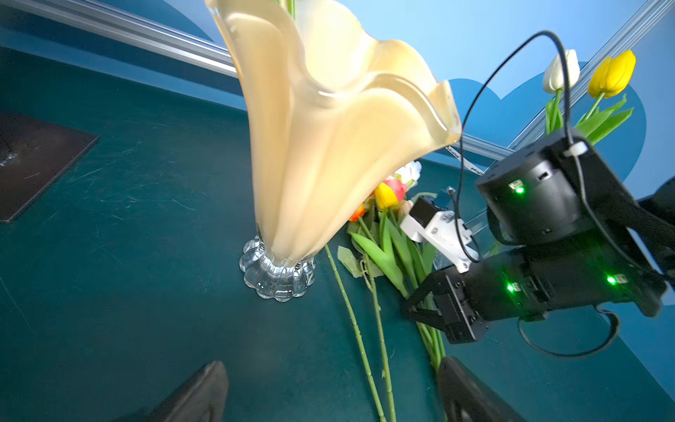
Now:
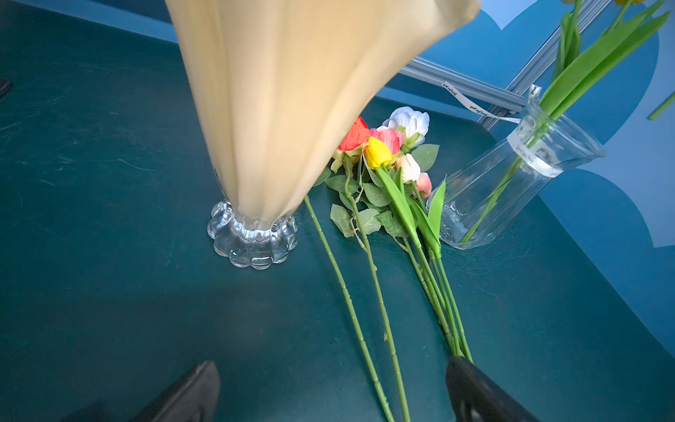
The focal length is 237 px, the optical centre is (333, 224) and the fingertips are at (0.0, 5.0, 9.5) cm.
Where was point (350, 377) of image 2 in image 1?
[357, 410]
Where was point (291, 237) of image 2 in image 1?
[310, 274]
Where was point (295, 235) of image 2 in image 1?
[313, 272]
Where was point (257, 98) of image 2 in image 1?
[304, 178]
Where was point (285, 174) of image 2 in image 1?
[314, 227]
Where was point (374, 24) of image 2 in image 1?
[390, 140]
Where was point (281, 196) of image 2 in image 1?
[308, 242]
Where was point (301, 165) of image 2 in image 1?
[327, 221]
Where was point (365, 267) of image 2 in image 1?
[371, 307]
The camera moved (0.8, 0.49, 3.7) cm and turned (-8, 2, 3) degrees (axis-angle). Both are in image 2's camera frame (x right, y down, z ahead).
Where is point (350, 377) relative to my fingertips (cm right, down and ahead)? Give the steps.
Match in image 1: (357, 410)
Lens distortion: small, but non-square pixels can throw off triangulation
Depth by eye ≈ 21.1 cm
Right of the camera ≈ 1.5 cm
Down from the camera ≈ 12.8 cm
From the fingertips = (right, down, depth) - fingertips = (1.5, 12.8, 21.1) - (0.0, 5.0, 9.5) = (1.5, 7.8, 11.6) cm
Between the fingers? no
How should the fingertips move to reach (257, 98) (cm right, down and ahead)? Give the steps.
Match in image 1: (304, 178)
Lens distortion: small
Without the rotation = (304, 178) rotated by (8, -2, -3) degrees = (291, 144)
Shift in y = 144 - 98 = 46 px
Pixels from centre = 144 - 224 = -80 px
Depth = (focal length · move down - pixels from centre · move ahead) / shift = (237 · 0.49 - (-80) · 3.7) / 46 = (116.13 - (-296)) / 46 = 412.13 / 46 = 9.0 cm
Right of the camera ≈ -2.9 cm
Down from the camera ≈ -4.5 cm
From the fingertips = (right, down, depth) - fingertips = (-2.9, -4.5, 9.0) - (0.0, 5.0, 9.5) = (-2.9, -9.5, -0.5) cm
Between the fingers? no
